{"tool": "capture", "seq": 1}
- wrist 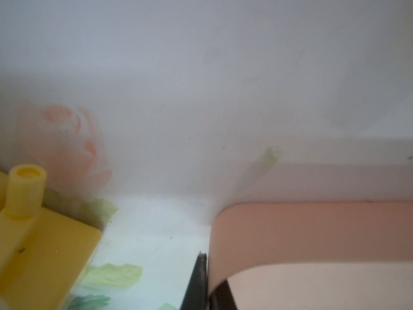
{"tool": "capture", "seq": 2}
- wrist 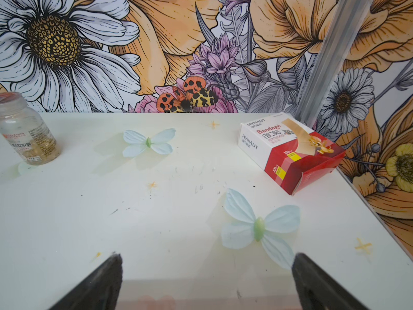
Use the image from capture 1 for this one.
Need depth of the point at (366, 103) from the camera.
approximately 7.6 centimeters

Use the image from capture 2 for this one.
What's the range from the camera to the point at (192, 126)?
approximately 37.8 centimeters

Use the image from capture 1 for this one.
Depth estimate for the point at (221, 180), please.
approximately 9.1 centimeters

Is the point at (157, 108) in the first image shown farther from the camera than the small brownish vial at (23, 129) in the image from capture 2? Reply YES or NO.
NO

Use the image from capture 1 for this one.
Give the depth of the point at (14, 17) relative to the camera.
approximately 6.3 centimeters

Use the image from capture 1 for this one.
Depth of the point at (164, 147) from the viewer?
approximately 8.5 centimeters

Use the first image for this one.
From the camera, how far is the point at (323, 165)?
approximately 8.8 centimeters

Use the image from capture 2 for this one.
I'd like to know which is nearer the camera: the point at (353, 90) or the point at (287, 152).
the point at (287, 152)

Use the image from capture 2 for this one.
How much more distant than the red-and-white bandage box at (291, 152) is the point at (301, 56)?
approximately 14.3 centimeters

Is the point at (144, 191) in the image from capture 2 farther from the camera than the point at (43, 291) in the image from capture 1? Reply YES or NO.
YES

